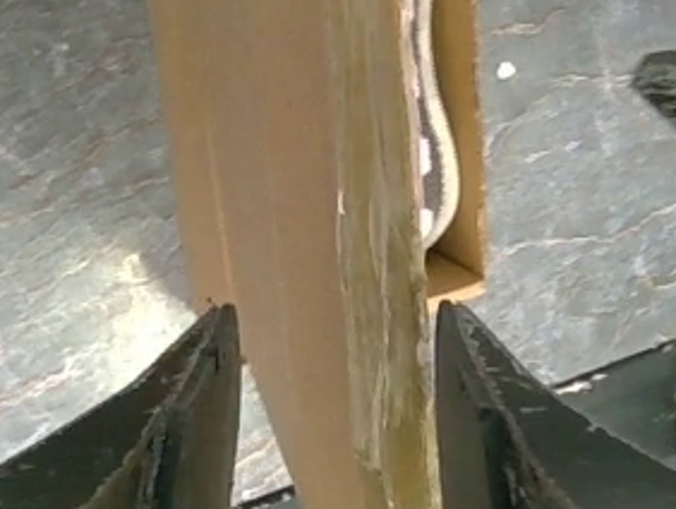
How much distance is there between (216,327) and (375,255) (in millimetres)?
31

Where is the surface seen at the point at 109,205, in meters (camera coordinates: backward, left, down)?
(-0.308, 0.075, -0.016)

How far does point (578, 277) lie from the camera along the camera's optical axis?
424 mm

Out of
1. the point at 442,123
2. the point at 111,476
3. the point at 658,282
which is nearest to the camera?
the point at 111,476

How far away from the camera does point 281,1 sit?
169mm

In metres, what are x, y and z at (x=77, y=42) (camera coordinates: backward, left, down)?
(-0.288, 0.080, -0.066)

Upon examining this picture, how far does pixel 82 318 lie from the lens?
0.315 metres

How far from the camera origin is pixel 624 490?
7.9 cm

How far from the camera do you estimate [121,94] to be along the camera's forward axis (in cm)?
29.9

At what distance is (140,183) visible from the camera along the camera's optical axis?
1.021 feet

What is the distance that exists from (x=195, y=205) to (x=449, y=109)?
0.092 meters

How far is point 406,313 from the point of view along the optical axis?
149mm

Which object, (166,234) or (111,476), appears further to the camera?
(166,234)

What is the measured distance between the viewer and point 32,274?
30.2cm

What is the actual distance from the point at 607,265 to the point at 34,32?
27.3 cm

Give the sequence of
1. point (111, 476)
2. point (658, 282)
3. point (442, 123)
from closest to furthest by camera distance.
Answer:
1. point (111, 476)
2. point (442, 123)
3. point (658, 282)

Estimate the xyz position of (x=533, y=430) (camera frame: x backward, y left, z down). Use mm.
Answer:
(-95, -20, 18)

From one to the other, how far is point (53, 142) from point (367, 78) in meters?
0.176

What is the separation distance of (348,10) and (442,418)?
0.063 meters

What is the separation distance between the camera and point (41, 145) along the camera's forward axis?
29.2 centimetres

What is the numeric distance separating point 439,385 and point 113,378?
0.212 meters
